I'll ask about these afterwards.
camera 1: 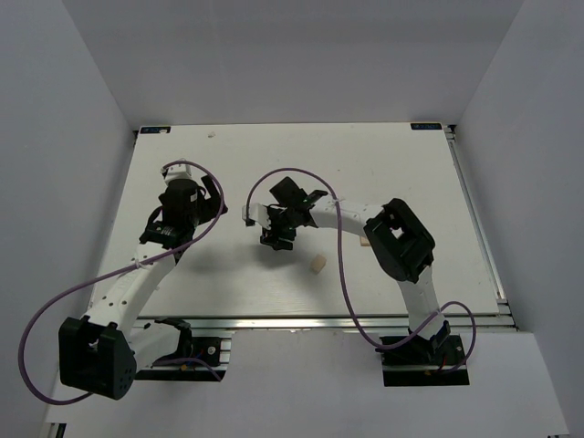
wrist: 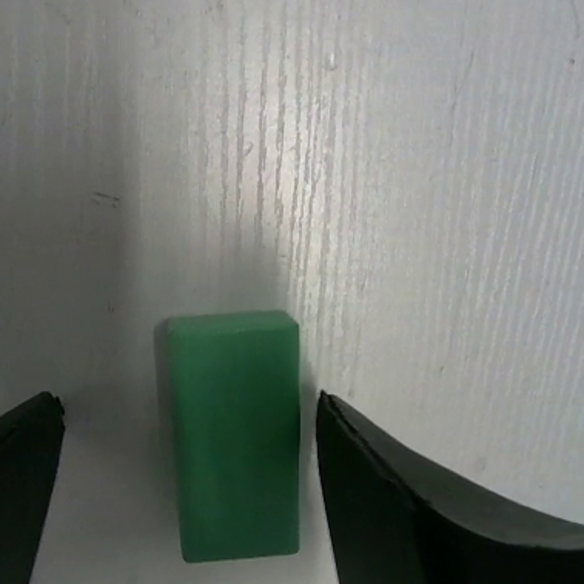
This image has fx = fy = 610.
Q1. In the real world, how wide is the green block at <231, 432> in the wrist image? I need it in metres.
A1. 0.030

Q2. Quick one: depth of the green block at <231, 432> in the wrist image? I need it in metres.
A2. 0.140

